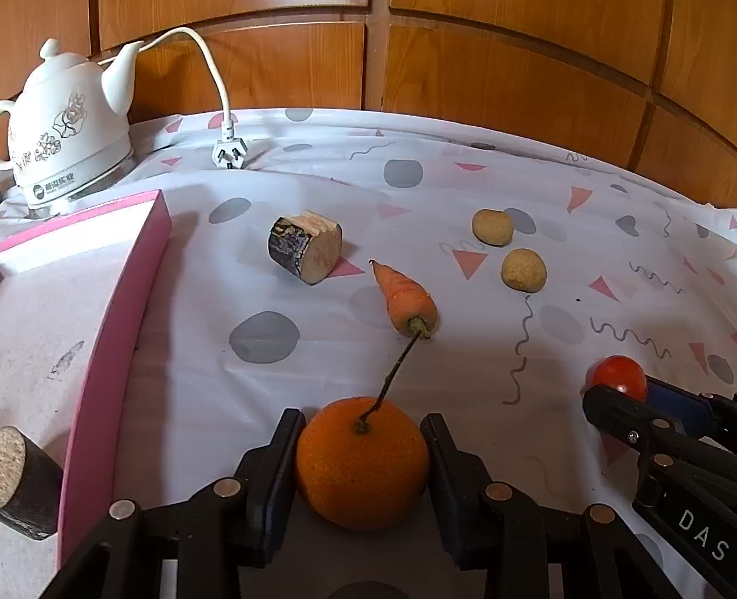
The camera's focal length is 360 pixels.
**Question:** between the pink box near [119, 341] and the spot at [53, 325] which is further from camera
**Answer:** the spot at [53, 325]

**Question:** Tell me the distance between the camera and the patterned tablecloth near [480, 329]. I need it in millimetres.
**Answer:** around 170 millimeters

**Question:** So how much further back is the spot at [585, 191] than the orange near [361, 462], then in millimetres?
**Answer:** around 188 millimeters

**Question:** How far back is the spot at [516, 320] relative to the spot at [514, 530], as seen by the camera in millimetres?
**Answer:** around 120 millimeters

**Question:** whats closer to the camera the spot at [238, 257] or the spot at [369, 392]
**Answer:** the spot at [369, 392]

**Question:** Report the depth value at the spot at [507, 55]. I need it in millimetres.
**Answer:** around 333 millimeters

